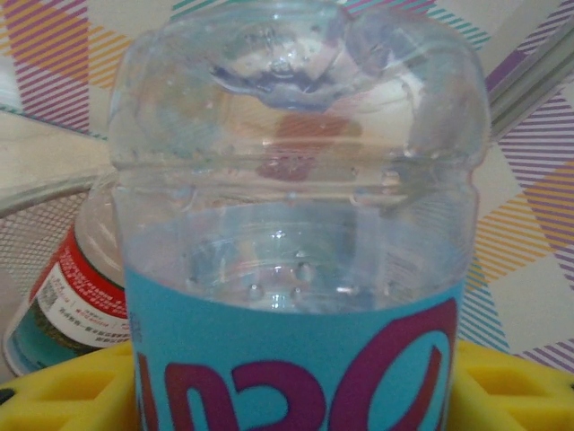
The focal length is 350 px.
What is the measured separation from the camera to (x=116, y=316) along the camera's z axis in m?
0.152

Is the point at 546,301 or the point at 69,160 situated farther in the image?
the point at 69,160

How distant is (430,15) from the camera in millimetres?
391

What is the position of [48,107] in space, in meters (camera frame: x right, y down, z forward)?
(-0.332, -0.155, 0.495)

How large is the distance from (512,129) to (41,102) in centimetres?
64.9

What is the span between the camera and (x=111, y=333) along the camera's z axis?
15.8 centimetres

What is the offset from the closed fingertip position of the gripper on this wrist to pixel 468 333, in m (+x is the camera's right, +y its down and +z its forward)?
(0.241, 0.118, 0.364)

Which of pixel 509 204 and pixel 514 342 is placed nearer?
pixel 514 342

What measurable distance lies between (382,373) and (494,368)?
0.046m

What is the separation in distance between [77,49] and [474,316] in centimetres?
60.5

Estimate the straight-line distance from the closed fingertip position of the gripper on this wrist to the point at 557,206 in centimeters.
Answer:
43.2

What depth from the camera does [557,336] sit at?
36.1cm

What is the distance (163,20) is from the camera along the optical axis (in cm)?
40.0

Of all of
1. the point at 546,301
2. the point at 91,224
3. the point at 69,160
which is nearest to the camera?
the point at 91,224

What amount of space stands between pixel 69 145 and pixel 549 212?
0.622 metres

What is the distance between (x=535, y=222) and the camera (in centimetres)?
41.1

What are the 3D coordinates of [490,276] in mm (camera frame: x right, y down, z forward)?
(266, 76, 449)

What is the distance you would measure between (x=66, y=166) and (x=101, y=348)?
0.398 metres

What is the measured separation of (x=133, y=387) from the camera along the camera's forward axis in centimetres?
6.6

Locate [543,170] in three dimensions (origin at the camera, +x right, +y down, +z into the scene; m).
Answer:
(0.312, -0.056, 0.417)

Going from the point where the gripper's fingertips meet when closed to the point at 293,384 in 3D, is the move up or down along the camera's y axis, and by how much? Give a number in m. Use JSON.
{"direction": "up", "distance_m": 0.017}

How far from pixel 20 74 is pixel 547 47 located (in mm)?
658

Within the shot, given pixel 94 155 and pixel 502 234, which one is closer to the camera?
pixel 502 234

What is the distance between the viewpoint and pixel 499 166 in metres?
0.477

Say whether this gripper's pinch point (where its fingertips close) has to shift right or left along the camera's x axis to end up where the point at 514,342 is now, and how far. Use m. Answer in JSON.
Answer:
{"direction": "right", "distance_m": 0.264}

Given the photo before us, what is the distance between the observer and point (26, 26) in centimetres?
40.9

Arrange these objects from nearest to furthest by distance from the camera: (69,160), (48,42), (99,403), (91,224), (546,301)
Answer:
(99,403)
(91,224)
(546,301)
(48,42)
(69,160)
